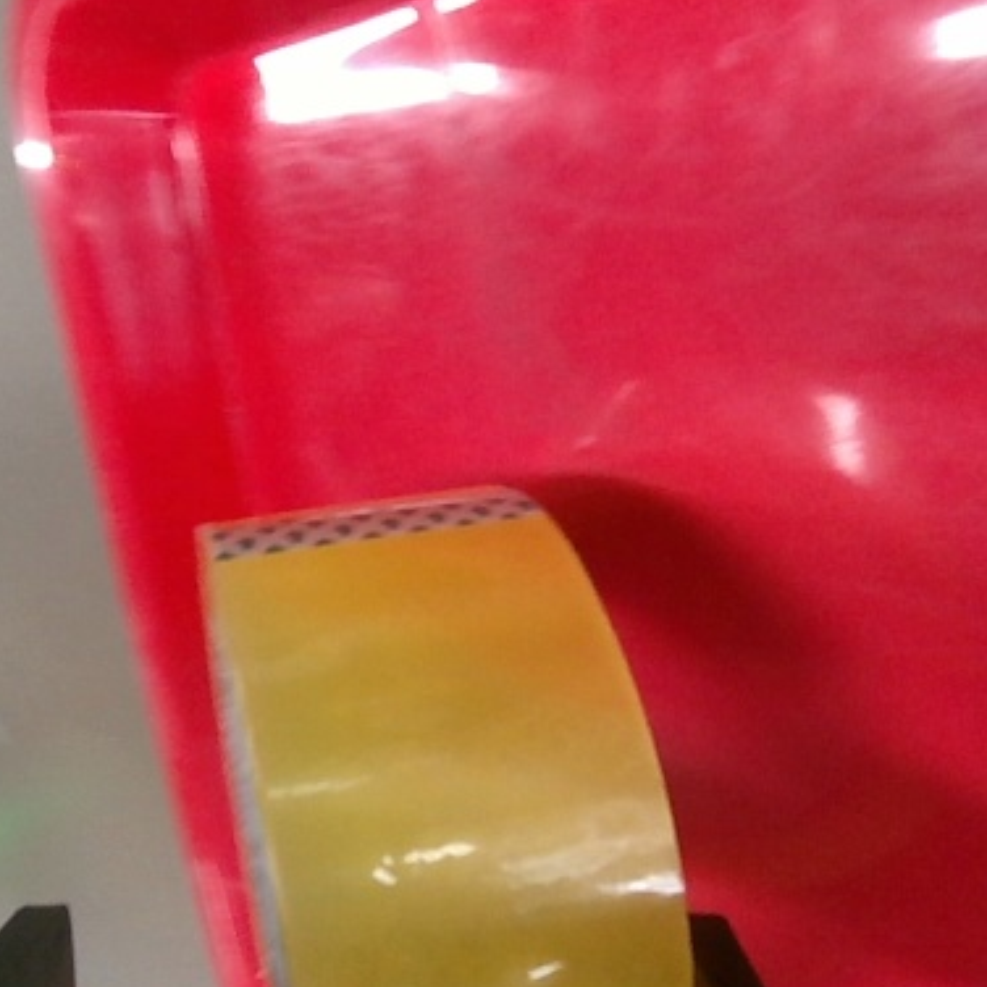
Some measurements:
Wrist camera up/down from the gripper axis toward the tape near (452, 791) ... up
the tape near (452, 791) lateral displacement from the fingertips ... right: 11 millimetres
